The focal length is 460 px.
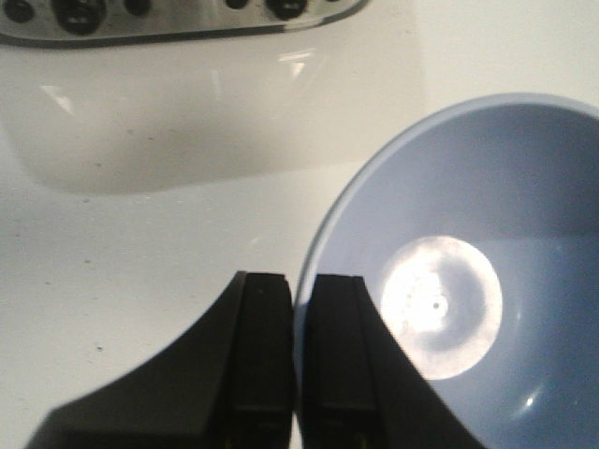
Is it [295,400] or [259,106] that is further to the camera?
[259,106]

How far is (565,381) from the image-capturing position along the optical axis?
0.160 meters

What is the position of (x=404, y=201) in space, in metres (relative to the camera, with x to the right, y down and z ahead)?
(0.034, -0.001, 0.150)

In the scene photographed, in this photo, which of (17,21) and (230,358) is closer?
(230,358)

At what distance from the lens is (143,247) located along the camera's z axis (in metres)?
0.281

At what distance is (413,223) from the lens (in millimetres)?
159

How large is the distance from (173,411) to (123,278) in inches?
9.03

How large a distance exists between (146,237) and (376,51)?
0.671 ft

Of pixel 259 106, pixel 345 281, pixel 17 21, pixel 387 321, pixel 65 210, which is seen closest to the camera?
pixel 345 281

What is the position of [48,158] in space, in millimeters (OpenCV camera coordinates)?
(-152, -27, 278)

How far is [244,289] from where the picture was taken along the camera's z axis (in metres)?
0.105

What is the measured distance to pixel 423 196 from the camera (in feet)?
0.498

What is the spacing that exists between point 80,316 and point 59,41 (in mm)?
170

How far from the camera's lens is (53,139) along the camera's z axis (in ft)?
0.921

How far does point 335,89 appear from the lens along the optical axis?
12.66 inches

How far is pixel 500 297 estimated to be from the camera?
0.558 feet

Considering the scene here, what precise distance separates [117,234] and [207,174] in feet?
0.213

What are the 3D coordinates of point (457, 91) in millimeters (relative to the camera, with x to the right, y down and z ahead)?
(116, -83, 341)

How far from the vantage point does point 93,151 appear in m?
0.284

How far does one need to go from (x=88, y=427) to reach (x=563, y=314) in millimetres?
159

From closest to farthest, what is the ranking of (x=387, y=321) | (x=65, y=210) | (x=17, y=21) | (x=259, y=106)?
(x=387, y=321) < (x=17, y=21) < (x=65, y=210) < (x=259, y=106)

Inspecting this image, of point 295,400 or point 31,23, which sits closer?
point 295,400
